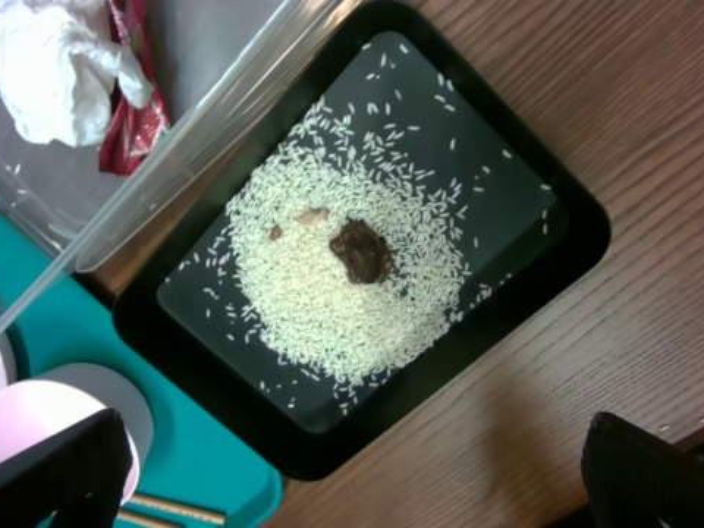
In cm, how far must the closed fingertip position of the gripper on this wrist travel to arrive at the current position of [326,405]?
27.7

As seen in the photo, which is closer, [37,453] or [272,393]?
[37,453]

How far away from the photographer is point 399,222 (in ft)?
1.007

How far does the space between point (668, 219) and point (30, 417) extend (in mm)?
465

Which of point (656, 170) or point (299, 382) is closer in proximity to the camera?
point (656, 170)

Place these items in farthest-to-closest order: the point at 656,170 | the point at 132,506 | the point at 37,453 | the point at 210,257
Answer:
the point at 132,506, the point at 210,257, the point at 656,170, the point at 37,453

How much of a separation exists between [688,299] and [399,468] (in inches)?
9.36

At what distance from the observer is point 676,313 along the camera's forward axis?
308mm

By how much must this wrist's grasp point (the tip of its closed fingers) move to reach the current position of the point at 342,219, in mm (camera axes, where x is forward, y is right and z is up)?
(215, -6, 64)

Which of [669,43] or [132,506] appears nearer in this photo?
[669,43]

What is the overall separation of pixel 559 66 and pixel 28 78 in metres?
0.291

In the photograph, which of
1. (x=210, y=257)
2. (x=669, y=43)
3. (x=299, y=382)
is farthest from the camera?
(x=299, y=382)

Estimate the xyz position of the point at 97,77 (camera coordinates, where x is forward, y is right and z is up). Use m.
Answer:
(0.265, -0.143, 0.105)

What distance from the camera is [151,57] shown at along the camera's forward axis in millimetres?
290

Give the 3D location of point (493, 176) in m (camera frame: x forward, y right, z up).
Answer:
(0.291, 0.087, 0.054)

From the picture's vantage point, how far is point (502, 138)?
28.4 cm

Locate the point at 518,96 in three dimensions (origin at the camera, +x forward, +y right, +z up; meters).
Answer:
(0.276, 0.097, 0.098)

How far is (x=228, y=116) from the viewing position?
29.2cm

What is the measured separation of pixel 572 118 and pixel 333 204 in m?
0.152

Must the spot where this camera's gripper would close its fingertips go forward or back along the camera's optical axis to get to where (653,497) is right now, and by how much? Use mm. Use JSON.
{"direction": "back", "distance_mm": 21}

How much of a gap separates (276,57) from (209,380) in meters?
0.226

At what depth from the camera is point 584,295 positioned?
31.1cm

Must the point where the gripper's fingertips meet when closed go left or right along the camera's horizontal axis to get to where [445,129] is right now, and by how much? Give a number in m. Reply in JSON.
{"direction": "right", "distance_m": 0.056}

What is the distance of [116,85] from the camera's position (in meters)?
0.277

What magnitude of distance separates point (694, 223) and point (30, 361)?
1.607 feet

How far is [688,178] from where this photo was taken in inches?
11.02

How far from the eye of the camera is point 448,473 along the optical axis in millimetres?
371
